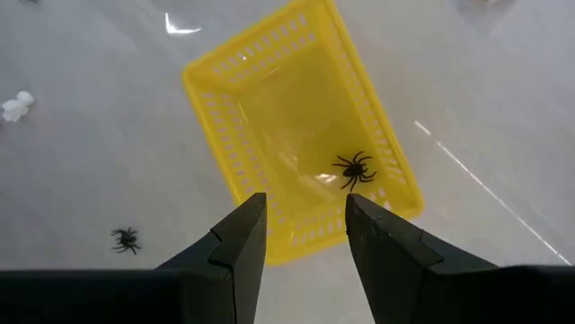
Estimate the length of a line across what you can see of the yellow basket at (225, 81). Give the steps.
Real size ~ 14.8 cm
Opposite edges: (250, 28), (345, 234)
Apparent size = sqrt((345 - 250)**2 + (234 - 28)**2) = 227 px
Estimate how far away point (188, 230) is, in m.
0.280
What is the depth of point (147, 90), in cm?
27.4
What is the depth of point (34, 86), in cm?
30.6
